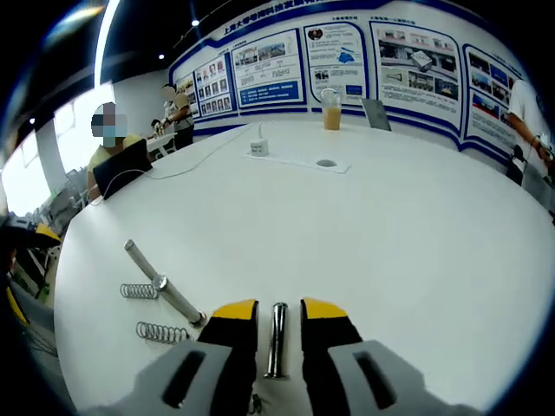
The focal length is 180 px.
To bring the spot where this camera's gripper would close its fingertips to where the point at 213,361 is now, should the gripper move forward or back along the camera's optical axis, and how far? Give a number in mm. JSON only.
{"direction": "back", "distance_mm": 81}

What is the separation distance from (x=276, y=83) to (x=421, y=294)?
2541mm

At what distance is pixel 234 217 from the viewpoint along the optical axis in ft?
0.774

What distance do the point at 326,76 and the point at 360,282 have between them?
7.088 feet

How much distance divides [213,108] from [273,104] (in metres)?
1.389

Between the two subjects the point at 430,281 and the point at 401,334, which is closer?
the point at 401,334

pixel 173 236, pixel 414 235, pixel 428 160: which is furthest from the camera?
pixel 428 160

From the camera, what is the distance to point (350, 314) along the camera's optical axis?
0.117 m

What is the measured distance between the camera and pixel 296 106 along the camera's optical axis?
2.001 m

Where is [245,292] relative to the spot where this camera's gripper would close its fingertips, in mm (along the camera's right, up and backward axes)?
(-34, -5, -19)

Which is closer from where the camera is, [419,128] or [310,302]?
[310,302]

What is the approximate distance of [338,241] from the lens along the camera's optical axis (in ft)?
0.597

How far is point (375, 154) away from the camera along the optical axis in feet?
1.300

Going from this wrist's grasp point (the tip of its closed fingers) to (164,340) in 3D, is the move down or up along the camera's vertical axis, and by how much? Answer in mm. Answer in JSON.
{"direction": "down", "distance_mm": 40}

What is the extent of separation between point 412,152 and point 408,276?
0.466 meters

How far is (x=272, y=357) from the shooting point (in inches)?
3.60

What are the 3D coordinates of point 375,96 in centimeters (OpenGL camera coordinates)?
(96.8, 120.7, -139.6)

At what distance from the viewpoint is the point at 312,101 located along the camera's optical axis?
1.849 metres

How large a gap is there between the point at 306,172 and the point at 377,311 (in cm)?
26.7

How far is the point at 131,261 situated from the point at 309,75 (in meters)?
2.282

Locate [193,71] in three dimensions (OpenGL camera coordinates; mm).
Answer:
(-1711, 2825, -2465)

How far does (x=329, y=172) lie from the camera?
322mm

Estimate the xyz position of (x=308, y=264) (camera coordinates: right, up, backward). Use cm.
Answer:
(2.6, -4.6, -16.3)

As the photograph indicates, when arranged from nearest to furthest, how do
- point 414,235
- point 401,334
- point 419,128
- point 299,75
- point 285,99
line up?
point 401,334
point 414,235
point 419,128
point 299,75
point 285,99

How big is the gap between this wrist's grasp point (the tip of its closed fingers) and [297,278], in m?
0.029

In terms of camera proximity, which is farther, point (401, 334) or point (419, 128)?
point (419, 128)

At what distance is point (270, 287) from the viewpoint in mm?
147
